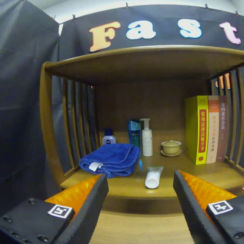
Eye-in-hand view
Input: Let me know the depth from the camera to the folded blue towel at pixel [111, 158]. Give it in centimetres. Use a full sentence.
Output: The folded blue towel at pixel [111, 158] has a depth from the camera of 45.6cm.
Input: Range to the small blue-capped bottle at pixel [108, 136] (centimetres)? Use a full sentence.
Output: Measured from the camera, the small blue-capped bottle at pixel [108, 136] is 65.7cm away.
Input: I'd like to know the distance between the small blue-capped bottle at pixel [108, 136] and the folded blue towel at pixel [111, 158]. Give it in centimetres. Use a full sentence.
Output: distance from the small blue-capped bottle at pixel [108, 136] to the folded blue towel at pixel [111, 158] is roughly 21.2cm
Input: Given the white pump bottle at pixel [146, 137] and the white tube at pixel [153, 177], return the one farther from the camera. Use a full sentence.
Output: Of the white pump bottle at pixel [146, 137] and the white tube at pixel [153, 177], the one with the larger depth is the white pump bottle.
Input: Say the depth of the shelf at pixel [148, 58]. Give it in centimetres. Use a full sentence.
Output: Looking through the camera, the shelf at pixel [148, 58] is about 33.3cm away.
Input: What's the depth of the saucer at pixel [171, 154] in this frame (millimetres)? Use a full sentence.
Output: The saucer at pixel [171, 154] is at a depth of 562mm.
